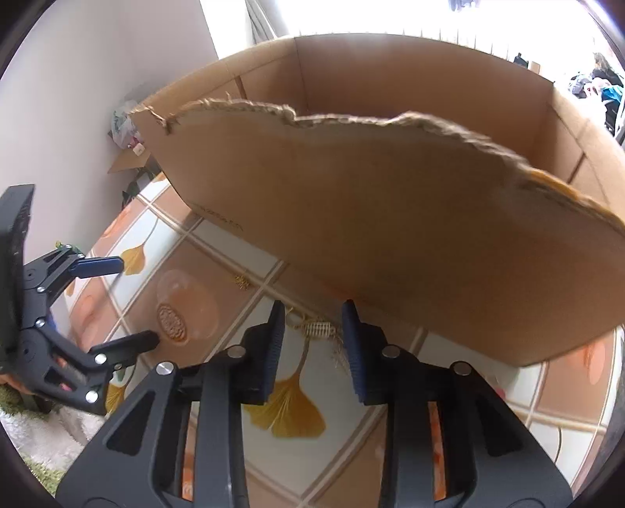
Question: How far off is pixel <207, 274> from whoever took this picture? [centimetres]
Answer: 16.3 centimetres

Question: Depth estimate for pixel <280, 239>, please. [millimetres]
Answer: 130 millimetres

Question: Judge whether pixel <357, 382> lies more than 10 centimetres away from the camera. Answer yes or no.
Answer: No

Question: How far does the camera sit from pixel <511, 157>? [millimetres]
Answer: 32 millimetres

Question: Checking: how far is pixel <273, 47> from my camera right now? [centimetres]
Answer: 19.3 centimetres

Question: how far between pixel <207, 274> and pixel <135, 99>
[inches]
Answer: 49.1 inches

